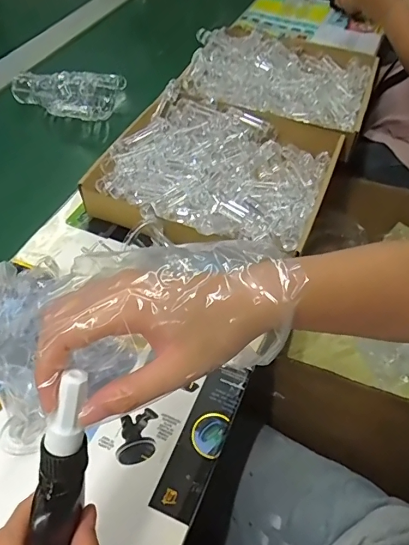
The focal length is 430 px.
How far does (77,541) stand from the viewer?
261mm

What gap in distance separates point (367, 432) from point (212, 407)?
294 millimetres

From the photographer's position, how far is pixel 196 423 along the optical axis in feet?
1.41

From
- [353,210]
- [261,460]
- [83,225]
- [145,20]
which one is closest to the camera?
[261,460]

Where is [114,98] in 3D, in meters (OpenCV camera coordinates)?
(-0.163, -0.317, 0.786)

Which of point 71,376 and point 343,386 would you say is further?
point 343,386

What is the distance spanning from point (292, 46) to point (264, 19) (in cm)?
25.8

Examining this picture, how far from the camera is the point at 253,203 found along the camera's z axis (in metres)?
0.54

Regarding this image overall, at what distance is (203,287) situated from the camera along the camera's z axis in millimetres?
237

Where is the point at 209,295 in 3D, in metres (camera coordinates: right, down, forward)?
(0.003, 0.013, 0.235)

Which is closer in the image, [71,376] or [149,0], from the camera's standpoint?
[71,376]

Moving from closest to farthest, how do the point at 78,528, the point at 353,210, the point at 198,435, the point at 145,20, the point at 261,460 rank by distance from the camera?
1. the point at 78,528
2. the point at 198,435
3. the point at 261,460
4. the point at 353,210
5. the point at 145,20

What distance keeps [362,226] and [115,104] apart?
0.55 m

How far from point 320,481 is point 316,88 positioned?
0.62 metres

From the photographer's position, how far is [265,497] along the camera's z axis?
0.53m

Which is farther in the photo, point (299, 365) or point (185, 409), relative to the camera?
point (299, 365)

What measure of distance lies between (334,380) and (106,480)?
323mm

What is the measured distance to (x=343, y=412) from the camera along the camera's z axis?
59.8 centimetres

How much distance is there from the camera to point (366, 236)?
898mm

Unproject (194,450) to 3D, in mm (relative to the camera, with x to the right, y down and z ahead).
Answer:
(-10, 172, 417)

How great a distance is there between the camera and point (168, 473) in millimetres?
403

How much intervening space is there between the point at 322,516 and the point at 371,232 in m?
0.58

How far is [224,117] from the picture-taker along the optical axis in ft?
2.28
